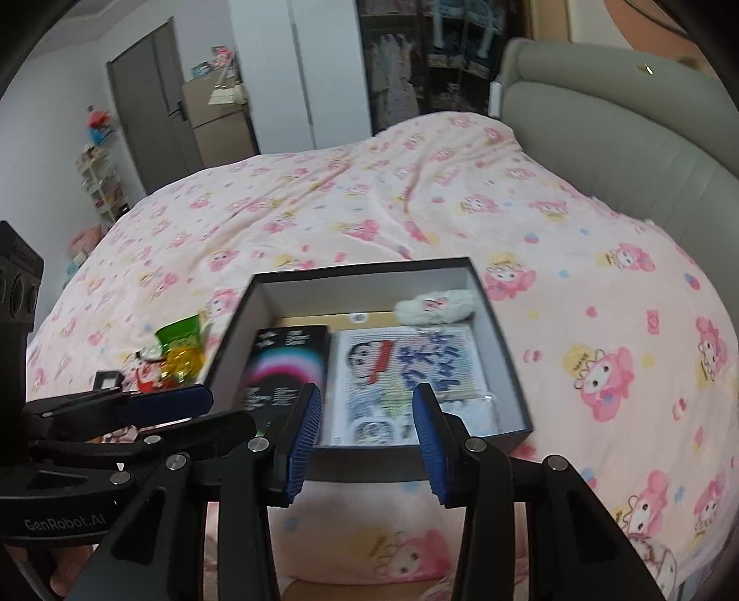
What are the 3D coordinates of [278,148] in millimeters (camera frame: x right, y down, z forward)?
(-599, -1139, 1623)

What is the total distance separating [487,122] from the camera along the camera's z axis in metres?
0.80

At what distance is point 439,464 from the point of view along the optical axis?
7.3 cm

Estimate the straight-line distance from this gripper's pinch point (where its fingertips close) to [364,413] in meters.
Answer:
0.17

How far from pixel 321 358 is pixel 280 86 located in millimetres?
1846

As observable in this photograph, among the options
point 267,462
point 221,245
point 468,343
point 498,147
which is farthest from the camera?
point 498,147

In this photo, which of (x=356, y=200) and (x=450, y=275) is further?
(x=356, y=200)

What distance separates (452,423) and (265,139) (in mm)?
2053

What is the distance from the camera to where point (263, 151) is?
1.63 m

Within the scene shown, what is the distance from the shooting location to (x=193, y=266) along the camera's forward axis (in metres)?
0.56

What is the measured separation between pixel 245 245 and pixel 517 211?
595mm

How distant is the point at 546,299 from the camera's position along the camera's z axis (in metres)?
0.34

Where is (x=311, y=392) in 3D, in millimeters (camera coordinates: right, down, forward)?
(-21, 29, 105)

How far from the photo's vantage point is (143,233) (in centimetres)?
77.3

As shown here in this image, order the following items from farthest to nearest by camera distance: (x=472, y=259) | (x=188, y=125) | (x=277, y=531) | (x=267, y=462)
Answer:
(x=188, y=125), (x=472, y=259), (x=277, y=531), (x=267, y=462)

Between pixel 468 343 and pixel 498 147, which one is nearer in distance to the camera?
pixel 468 343

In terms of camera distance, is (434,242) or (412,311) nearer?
(412,311)

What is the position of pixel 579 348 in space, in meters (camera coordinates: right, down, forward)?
(0.256, 0.039, 0.272)

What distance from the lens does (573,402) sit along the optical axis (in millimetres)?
242

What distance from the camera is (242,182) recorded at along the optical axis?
33.66 inches

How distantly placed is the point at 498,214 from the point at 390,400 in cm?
42.8

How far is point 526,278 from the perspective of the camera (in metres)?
0.38

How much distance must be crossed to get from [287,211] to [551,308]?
0.64m

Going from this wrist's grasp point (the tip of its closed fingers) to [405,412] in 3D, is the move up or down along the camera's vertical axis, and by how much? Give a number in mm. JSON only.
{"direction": "down", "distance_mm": 64}

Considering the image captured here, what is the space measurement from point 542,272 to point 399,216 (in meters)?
0.32

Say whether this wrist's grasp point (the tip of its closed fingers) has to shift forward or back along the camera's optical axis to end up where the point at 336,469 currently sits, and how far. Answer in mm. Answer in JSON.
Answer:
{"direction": "forward", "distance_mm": 104}

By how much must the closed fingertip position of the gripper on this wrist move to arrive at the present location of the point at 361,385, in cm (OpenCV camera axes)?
(-0.7, 4.1, 18.3)
